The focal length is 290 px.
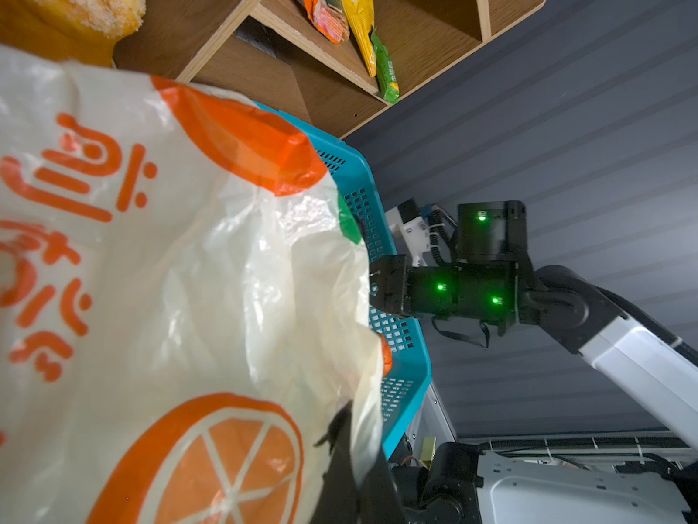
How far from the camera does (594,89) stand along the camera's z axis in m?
0.434

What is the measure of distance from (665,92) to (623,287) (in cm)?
28.0

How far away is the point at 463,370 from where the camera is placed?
68.1cm

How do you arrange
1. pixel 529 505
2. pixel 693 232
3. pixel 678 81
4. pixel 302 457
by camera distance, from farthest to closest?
pixel 693 232
pixel 678 81
pixel 529 505
pixel 302 457

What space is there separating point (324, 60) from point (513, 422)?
30.26 inches

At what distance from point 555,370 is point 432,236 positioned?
1.521ft

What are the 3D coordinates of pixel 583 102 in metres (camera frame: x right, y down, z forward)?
(0.362, -0.230, 0.443)

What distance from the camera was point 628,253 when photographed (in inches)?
18.69

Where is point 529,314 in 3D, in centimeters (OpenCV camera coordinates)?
(17.6, 4.7, 28.2)

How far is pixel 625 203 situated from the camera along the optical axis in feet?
1.501

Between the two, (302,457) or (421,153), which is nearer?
(302,457)

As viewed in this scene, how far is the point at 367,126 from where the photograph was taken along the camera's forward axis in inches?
23.28

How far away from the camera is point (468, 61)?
48.9 centimetres

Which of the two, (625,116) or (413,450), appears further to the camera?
(413,450)

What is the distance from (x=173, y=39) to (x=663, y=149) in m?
0.633

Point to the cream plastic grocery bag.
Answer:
(118, 272)

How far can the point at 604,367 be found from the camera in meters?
0.249

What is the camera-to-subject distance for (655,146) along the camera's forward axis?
0.424 meters
